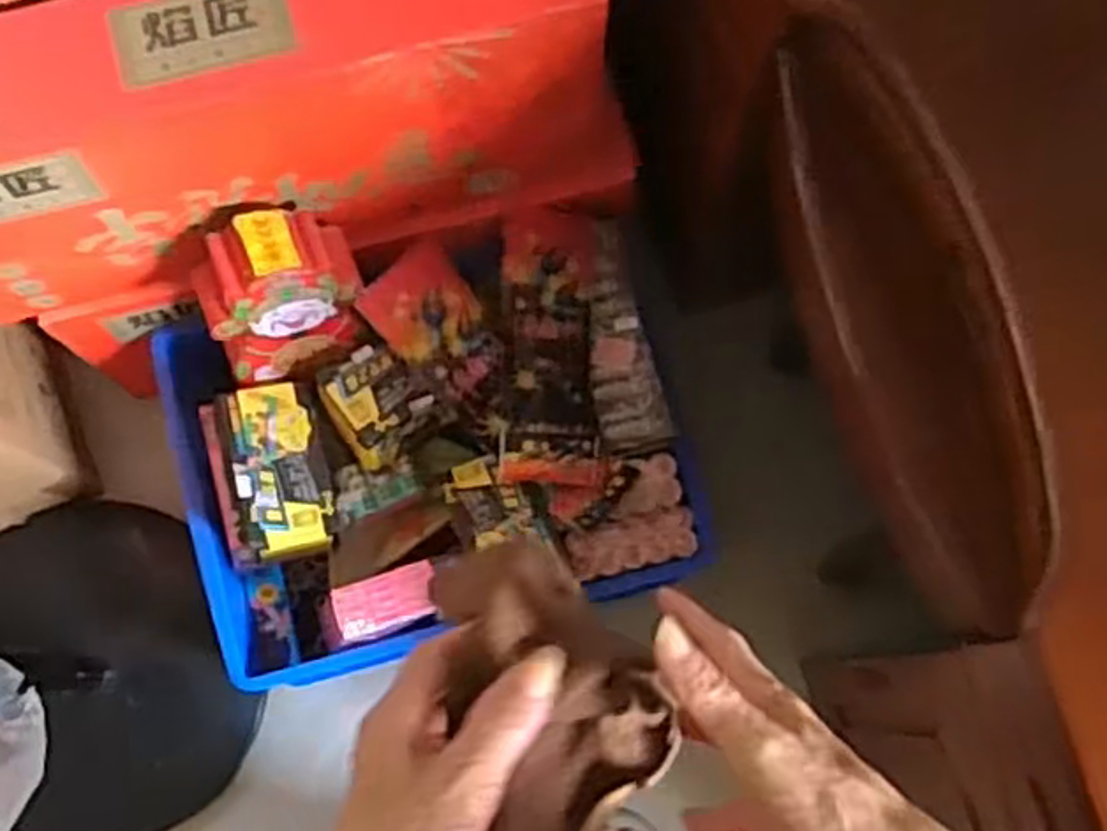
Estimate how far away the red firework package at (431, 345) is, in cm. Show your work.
Edges: (384, 270), (499, 411)
Real size ≈ 18.0 cm
Size in pixels = √((499 − 384)² + (411 − 270)²) = 182 px
Focal length ≈ 1110 px
Depth = focal length × real size / size in pixels = 1110 × 18.0 / 182 = 109.8 cm
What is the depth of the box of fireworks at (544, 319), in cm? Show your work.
Edges: (544, 212), (552, 455)
Real size ≈ 24.6 cm
Size in pixels = √((552 − 544)² + (455 − 212)²) = 243 px
Depth = focal length × real size / size in pixels = 1110 × 24.6 / 243 = 112.4 cm
